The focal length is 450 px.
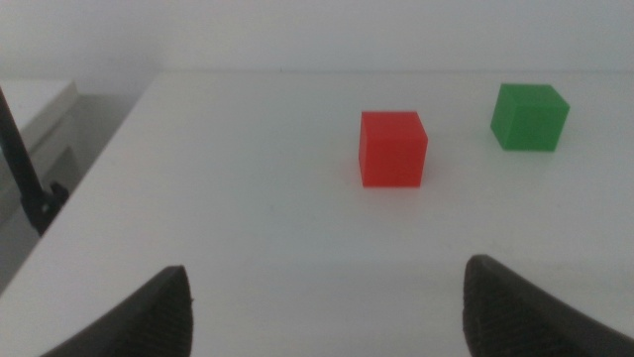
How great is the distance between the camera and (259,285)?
298 millimetres

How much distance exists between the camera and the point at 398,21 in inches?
23.45

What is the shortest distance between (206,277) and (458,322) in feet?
0.541

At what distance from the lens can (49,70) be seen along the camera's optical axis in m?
0.615

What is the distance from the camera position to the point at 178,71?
2.049 ft

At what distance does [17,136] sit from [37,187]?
0.195 ft

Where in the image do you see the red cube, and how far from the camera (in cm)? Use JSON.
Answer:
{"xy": [393, 149], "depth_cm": 37.4}

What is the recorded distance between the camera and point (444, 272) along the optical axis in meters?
0.307

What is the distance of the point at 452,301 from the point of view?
11.27 inches

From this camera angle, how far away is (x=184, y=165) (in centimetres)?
42.2

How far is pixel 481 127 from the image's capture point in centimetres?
48.0

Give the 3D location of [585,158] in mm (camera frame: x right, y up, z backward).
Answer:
(252, 19, -423)

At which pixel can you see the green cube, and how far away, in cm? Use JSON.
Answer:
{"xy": [530, 117], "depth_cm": 42.7}

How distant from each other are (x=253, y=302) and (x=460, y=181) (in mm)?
211

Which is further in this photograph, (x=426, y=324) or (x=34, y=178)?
(x=34, y=178)

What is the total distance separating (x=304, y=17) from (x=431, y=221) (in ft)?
1.166

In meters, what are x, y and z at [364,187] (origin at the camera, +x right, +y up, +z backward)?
(0.041, -0.008, -0.391)

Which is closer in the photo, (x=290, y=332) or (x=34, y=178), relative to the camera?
(x=290, y=332)

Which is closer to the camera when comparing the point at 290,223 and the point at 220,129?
the point at 290,223
